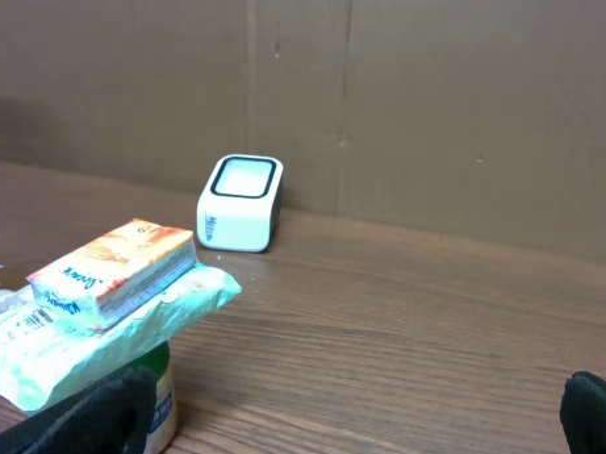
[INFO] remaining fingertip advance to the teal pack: 0.089 meters
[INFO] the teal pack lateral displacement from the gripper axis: 0.155 meters to the left
